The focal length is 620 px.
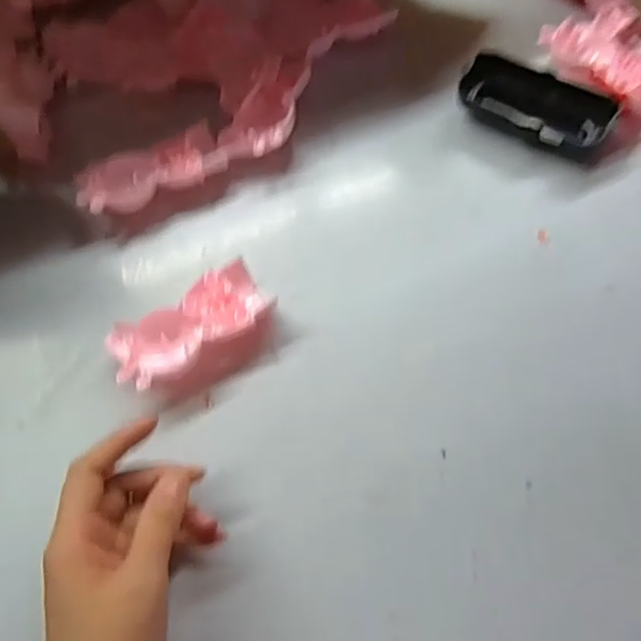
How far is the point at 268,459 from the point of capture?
0.367 metres

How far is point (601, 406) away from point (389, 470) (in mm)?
130

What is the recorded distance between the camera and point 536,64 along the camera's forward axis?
47.1 cm

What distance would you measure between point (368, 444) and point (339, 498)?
1.39 inches

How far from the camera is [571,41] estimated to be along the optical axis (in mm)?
475

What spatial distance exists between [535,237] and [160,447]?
27.5cm

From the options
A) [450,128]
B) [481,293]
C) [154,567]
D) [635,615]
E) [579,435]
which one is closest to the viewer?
[154,567]

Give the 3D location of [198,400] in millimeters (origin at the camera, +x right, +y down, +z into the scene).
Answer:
(-74, 49, 380)

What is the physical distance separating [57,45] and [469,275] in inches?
14.31

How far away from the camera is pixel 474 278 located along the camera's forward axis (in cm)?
40.3

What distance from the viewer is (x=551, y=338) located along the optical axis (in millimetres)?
382

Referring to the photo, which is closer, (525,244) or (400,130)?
(525,244)

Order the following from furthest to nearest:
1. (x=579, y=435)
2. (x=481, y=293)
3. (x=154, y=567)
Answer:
1. (x=481, y=293)
2. (x=579, y=435)
3. (x=154, y=567)

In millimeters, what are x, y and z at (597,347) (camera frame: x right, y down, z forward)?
(169, 16, 380)

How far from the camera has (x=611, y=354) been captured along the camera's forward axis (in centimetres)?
37.9

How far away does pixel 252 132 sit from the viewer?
436 millimetres

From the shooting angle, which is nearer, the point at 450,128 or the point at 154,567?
the point at 154,567

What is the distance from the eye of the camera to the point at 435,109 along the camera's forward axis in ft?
1.520

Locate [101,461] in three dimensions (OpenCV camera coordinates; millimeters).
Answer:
(-111, 71, 315)

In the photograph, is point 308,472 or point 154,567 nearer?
point 154,567

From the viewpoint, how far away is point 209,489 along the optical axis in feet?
1.176

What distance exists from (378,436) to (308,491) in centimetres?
5.2

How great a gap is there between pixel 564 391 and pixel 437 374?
2.94 inches
